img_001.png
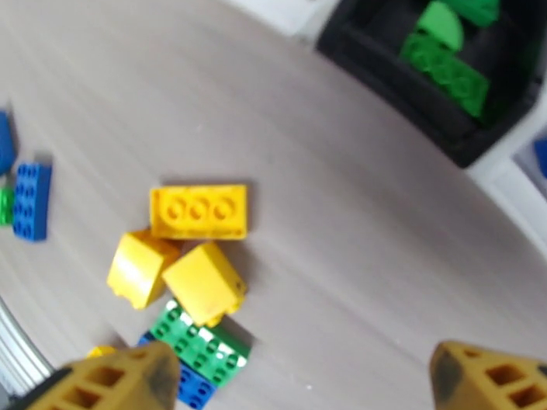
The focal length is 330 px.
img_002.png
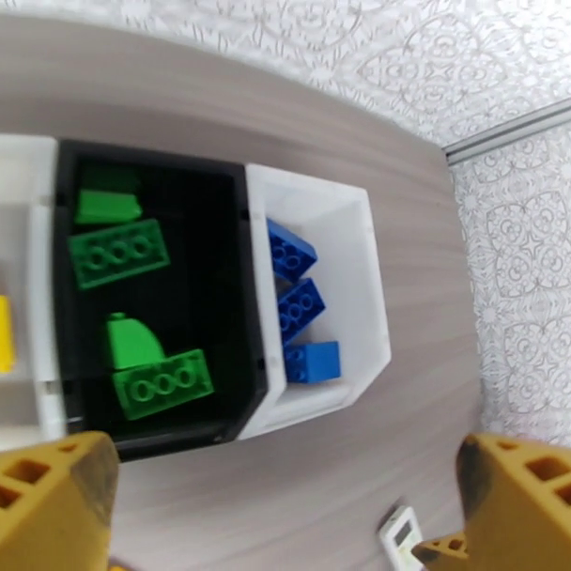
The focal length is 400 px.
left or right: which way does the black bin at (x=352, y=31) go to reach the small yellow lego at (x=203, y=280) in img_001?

left

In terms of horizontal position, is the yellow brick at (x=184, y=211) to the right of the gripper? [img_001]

Nope.

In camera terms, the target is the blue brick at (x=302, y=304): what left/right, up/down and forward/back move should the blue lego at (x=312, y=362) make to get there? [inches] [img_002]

left 0.3; up 1.7; forward 0.7

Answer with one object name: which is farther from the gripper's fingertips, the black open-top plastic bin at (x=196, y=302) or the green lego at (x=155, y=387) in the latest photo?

black open-top plastic bin

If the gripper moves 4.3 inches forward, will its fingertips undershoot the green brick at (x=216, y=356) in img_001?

Nope.

